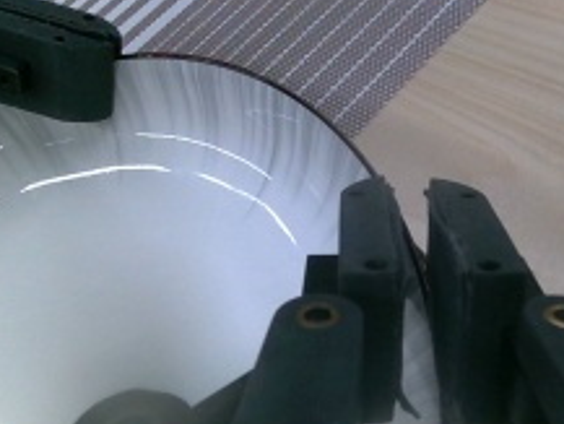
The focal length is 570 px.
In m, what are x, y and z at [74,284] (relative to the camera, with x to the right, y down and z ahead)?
(-0.062, 0.022, 0.181)

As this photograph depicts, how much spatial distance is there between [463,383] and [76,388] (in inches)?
5.43

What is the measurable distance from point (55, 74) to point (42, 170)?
3.7 centimetres

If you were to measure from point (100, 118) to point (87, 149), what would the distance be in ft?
0.062

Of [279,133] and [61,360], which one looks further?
[61,360]

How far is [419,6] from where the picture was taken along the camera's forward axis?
0.724 feet

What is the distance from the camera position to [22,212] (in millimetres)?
179

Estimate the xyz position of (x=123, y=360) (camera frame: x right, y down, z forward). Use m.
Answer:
(-0.047, 0.044, 0.179)

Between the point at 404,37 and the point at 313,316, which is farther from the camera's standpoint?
the point at 404,37

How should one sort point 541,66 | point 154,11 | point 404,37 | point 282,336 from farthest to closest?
1. point 154,11
2. point 404,37
3. point 541,66
4. point 282,336

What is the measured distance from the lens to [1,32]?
0.147m

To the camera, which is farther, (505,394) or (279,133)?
(279,133)

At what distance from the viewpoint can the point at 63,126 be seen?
0.172m

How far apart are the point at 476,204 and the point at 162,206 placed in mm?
106

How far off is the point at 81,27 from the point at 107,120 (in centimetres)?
2.7

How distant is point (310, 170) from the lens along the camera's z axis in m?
0.142

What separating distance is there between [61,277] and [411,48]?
0.144 m

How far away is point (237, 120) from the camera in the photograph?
15.4 cm

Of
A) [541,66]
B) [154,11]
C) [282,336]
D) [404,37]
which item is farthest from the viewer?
[154,11]

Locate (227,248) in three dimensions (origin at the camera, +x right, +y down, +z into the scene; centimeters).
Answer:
(-1.5, 1.0, 16.7)

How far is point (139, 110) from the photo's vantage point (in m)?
0.166

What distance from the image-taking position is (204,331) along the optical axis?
0.171 meters

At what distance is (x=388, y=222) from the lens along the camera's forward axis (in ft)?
0.284
